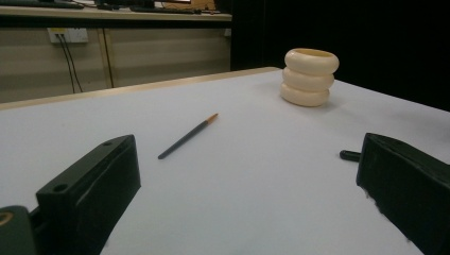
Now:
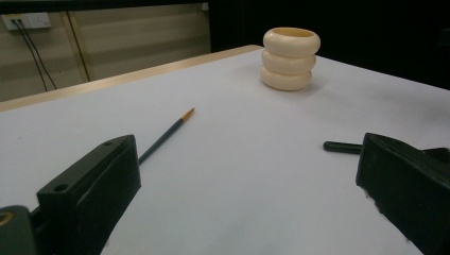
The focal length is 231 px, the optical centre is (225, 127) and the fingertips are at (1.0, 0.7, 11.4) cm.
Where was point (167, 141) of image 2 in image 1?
[190, 140]
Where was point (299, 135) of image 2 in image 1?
[316, 144]
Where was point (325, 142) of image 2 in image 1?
[341, 151]
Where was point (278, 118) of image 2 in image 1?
[296, 129]
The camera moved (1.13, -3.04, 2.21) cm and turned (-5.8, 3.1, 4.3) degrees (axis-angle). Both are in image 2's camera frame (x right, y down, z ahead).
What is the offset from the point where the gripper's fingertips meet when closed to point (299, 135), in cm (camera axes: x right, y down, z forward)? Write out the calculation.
Match in image 1: (316, 144)
Lens distortion: small
Corrected for the turn = (316, 144) rotated by (5.8, -3.1, -4.3) degrees = (302, 114)
Parallax in y = 114 - 135 = -21 px
Pixels from centre = 114 - 127 = -13 px
Depth = (focal length × move down - pixels from centre × move ahead) / parallax = (231 × (-3.04) - (-13) × 2.21) / (-21) = (-702.24 - (-28.73)) / (-21) = -673.51 / (-21) = 32.1 cm
Right of the camera = (x - centre x) × depth / focal length = (299 - 225) × 32.1 / 231 = 10.3 cm
Down from the camera = (y - centre y) × depth / focal length = (135 - 127) × 32.1 / 231 = 1.1 cm
From the fingertips = (right, down, depth) - fingertips = (10.3, 1.1, 32.1) - (1.0, 0.7, 11.4) = (9.3, 0.4, 20.7) cm
Would the fingertips close on that exact spot? no
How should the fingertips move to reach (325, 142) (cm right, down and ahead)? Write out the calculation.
Match in image 1: (341, 151)
Lens distortion: small
Corrected for the turn = (341, 151) rotated by (5.8, -3.1, -4.3) degrees = (326, 119)
Parallax in y = 119 - 142 = -23 px
Pixels from centre = 119 - 127 = -8 px
Depth = (focal length × move down - pixels from centre × move ahead) / parallax = (231 × (-3.04) - (-8) × 2.21) / (-23) = (-702.24 - (-17.68)) / (-23) = -684.56 / (-23) = 29.8 cm
Right of the camera ≈ 13.0 cm
Down from the camera ≈ 2.0 cm
From the fingertips = (right, down, depth) - fingertips = (13.0, 2.0, 29.8) - (1.0, 0.7, 11.4) = (12.0, 1.3, 18.4) cm
Would the fingertips close on that exact spot? no
